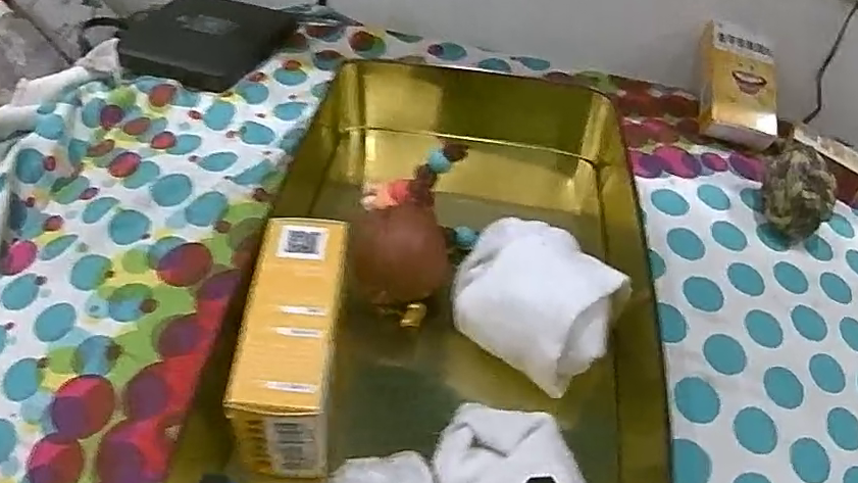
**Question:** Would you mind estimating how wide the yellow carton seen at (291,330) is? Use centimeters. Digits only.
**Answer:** 3.2

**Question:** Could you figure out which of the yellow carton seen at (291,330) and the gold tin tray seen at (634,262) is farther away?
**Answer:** gold tin tray

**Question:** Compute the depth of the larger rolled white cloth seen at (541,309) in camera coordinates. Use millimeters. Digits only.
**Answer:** 220

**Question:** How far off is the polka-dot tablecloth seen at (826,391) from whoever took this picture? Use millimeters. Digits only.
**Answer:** 251

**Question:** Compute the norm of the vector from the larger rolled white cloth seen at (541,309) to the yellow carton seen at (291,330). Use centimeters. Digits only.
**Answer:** 8.9

